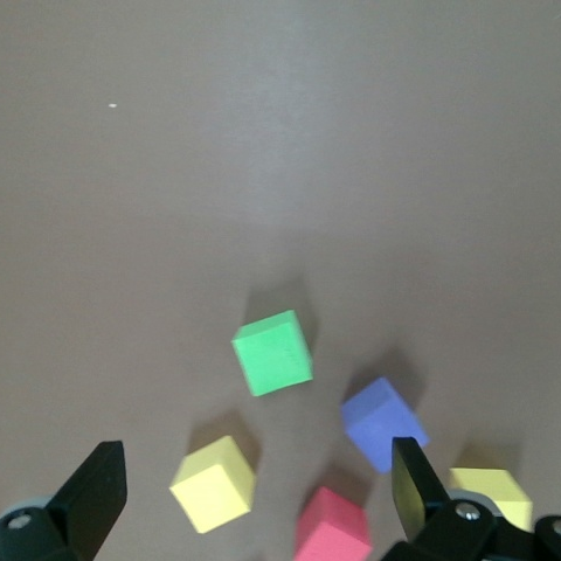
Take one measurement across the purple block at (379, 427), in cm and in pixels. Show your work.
Physical size ≈ 6.5 cm
Endpoints: (355, 445), (408, 406)
Size in the image = sqrt((408 - 355)^2 + (445 - 406)^2) = 66 px
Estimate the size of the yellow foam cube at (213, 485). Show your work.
Physical size ≈ 8.6 cm
Endpoints: (179, 502), (250, 467)
Size in the image = sqrt((250 - 179)^2 + (502 - 467)^2) = 79 px
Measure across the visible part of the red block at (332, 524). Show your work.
Physical size ≈ 7.7 cm
Endpoints: (298, 524), (367, 524)
Size in the image = 367 - 298 = 69 px
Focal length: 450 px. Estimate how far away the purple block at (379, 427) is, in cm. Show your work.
Distance from the camera = focal length * physical size / size in the image = 450 * 6.5 / 66 = 44.3 cm
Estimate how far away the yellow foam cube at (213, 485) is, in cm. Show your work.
Distance from the camera = focal length * physical size / size in the image = 450 * 8.6 / 79 = 49.0 cm
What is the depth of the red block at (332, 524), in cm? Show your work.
Distance from the camera = focal length * physical size / size in the image = 450 * 7.7 / 69 = 50.2 cm
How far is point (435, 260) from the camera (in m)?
0.479
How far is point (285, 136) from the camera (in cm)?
46.5
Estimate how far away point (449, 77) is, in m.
0.450
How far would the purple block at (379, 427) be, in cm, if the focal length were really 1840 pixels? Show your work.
Distance from the camera = focal length * physical size / size in the image = 1840 * 6.5 / 66 = 181.2 cm
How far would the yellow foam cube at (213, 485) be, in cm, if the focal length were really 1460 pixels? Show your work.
Distance from the camera = focal length * physical size / size in the image = 1460 * 8.6 / 79 = 158.9 cm
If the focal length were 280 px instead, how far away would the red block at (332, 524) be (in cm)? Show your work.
Distance from the camera = focal length * physical size / size in the image = 280 * 7.7 / 69 = 31.2 cm
